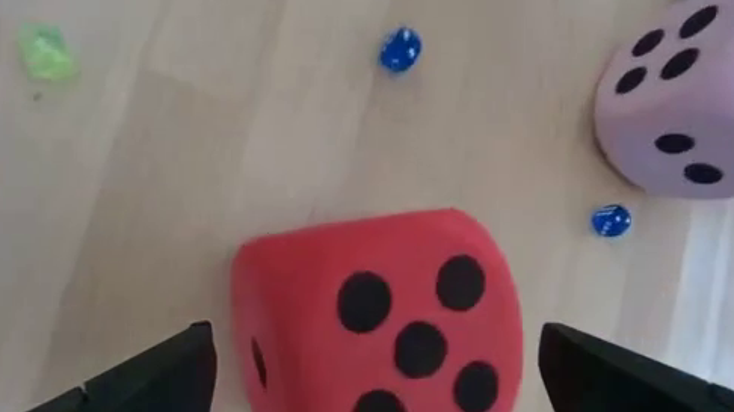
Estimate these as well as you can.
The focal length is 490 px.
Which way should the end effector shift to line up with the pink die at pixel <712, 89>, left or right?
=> Right
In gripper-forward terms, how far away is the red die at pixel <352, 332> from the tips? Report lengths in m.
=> Around 0.017 m
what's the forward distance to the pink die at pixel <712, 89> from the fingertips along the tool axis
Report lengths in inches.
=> Around 5.3 in
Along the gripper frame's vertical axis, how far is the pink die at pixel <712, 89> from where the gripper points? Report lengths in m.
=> Up: 0.051 m
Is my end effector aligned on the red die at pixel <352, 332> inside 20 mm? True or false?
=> True
